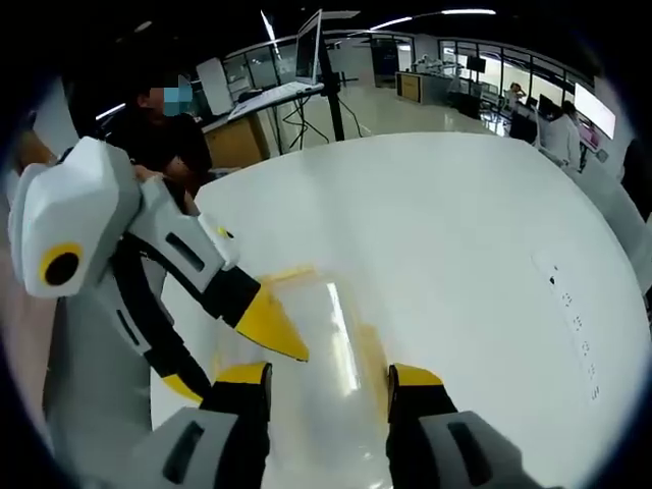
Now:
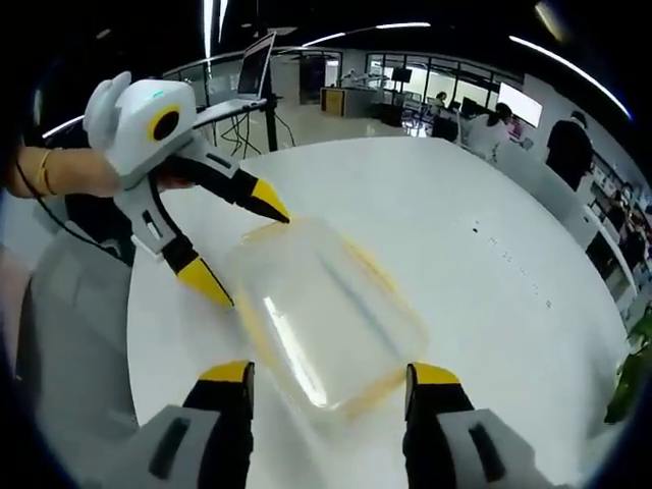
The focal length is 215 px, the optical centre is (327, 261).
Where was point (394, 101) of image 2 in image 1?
[471, 91]
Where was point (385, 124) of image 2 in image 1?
[463, 115]
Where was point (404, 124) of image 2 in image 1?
[483, 117]
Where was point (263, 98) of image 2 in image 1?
[319, 82]
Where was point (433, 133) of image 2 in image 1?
[511, 131]
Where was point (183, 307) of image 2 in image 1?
[202, 325]
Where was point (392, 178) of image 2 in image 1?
[466, 190]
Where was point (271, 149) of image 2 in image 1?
[337, 137]
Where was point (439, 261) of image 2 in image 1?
[499, 323]
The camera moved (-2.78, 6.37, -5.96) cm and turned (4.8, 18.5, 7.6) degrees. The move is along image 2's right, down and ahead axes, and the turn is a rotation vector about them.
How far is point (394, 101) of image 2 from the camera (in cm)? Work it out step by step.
Match in image 1: (471, 91)
Lens distortion: too large to triangulate
Depth by eye ≈ 339.3 cm
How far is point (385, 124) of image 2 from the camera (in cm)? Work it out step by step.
Match in image 1: (463, 115)
Lens distortion: too large to triangulate
Depth by eye ≈ 337.9 cm
